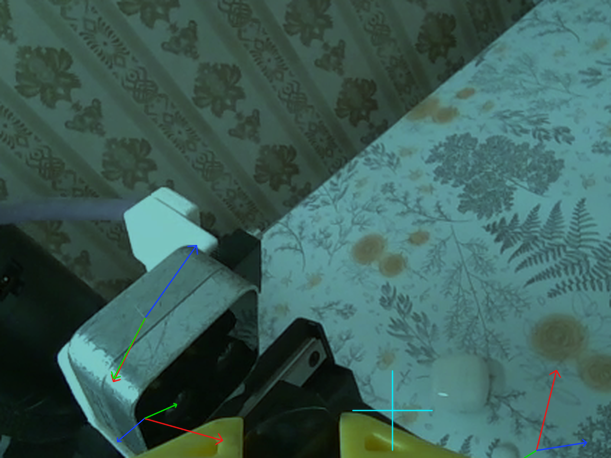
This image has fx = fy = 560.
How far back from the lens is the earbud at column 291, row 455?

Roughly 8.3 centimetres.

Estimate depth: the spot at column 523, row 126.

That's 60.6 centimetres.

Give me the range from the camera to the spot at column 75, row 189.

That's 66.3 centimetres.

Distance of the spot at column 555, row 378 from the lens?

42.0 centimetres or so.

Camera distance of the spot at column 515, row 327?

That's 46.1 centimetres.

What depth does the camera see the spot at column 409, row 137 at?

It's 69.0 centimetres away.

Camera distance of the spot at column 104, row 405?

Roughly 12.5 centimetres.

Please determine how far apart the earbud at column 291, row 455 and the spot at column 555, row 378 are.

39.3 centimetres

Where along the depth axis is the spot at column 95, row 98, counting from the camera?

Approximately 62.7 centimetres.

